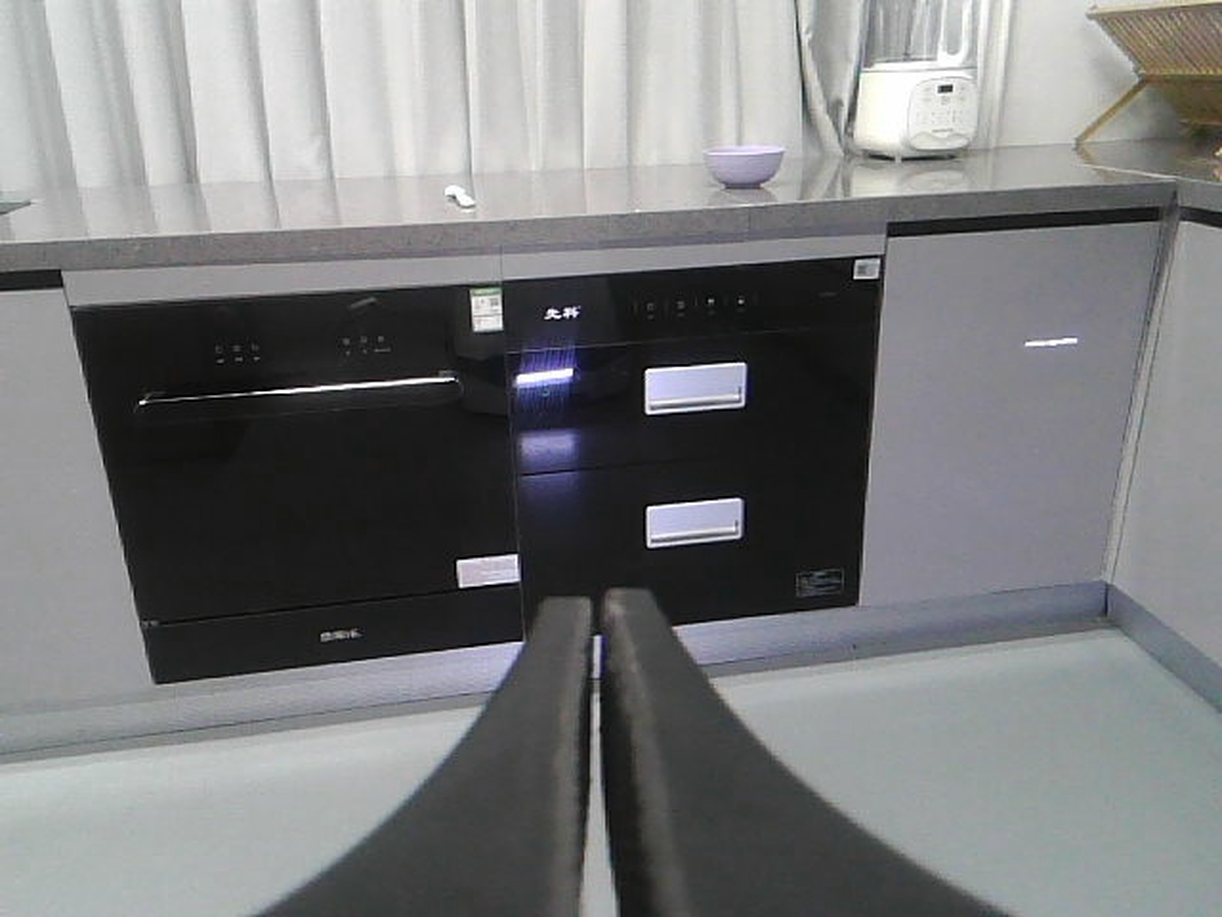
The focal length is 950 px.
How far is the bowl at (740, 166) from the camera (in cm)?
149.9
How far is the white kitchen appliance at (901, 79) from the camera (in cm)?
176.1
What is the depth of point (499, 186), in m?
1.703
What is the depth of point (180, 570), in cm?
145.6
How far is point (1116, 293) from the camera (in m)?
1.534
